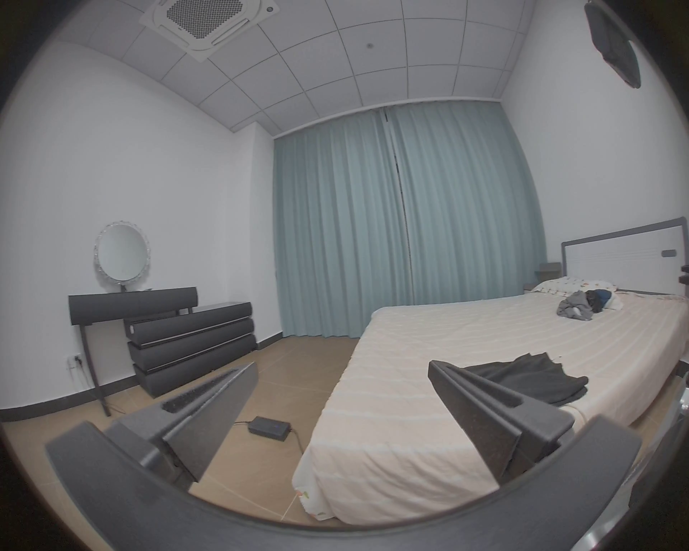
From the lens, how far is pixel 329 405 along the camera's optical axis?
0.382 metres

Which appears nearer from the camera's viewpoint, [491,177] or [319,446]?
[319,446]

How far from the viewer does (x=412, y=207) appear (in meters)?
1.810

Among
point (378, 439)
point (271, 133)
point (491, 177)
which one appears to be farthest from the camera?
point (271, 133)

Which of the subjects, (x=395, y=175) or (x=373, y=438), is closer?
(x=373, y=438)

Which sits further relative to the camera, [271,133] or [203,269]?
[271,133]

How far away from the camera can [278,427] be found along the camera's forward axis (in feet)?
2.234

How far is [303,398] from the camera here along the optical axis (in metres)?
0.992

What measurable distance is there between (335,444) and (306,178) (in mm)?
2497

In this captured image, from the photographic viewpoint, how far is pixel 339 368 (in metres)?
1.373

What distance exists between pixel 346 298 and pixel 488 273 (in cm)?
154.5

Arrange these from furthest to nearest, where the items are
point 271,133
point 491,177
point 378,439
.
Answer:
point 271,133, point 491,177, point 378,439

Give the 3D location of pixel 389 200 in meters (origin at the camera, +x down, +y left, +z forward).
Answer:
(-0.802, -0.487, 1.873)

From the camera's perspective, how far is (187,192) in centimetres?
149.4

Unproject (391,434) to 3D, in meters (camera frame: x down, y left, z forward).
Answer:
(0.303, -0.090, 0.282)

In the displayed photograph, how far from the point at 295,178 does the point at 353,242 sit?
3.888 ft

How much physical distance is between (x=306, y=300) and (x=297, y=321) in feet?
0.967

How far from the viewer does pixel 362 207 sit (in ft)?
6.436

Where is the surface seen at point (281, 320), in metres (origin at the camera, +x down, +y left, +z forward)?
(0.569, 0.804, 2.278)

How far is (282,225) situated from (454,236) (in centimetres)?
200.2

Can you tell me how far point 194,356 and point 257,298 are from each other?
35.78 inches

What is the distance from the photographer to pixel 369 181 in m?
1.934

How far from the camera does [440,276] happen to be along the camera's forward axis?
1.749 meters
